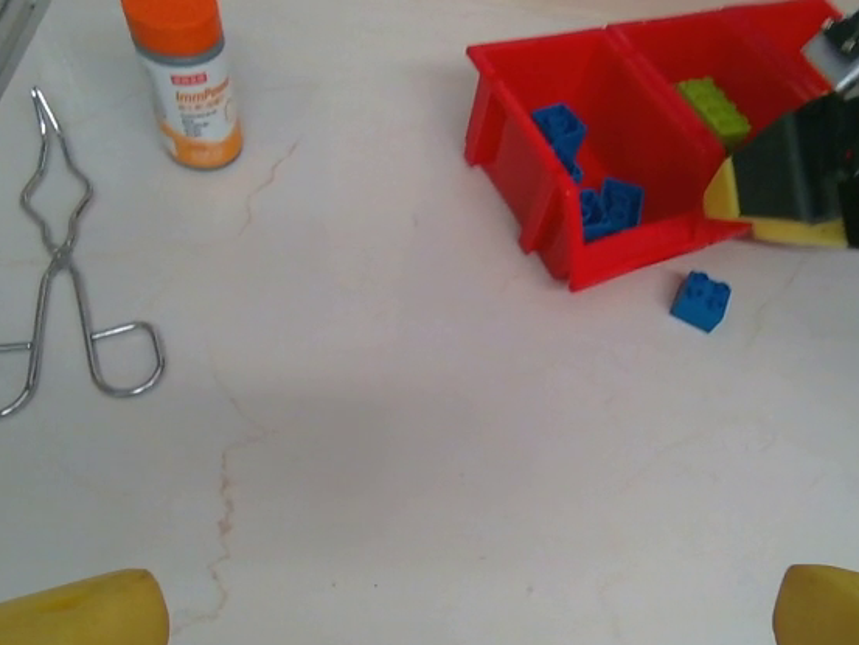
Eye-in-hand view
> The shallow bright red plastic tray at (645, 251) sideways from the fingers: how far?
Probably 4.8 inches right.
> Say the move that gets the fingers lined up with the small orange-capped bottle at (184, 80).
Shift 6.6 inches left and 2.9 inches up.
> How far to go forward till I'm level with the shallow bright red plastic tray at (645, 251)?
Roughly 13.2 inches ahead of the tips.
> Question for the scene: gripper goes 6 inches ahead in its facing direction — is the small orange-capped bottle at (184, 80) still beyond it?
yes
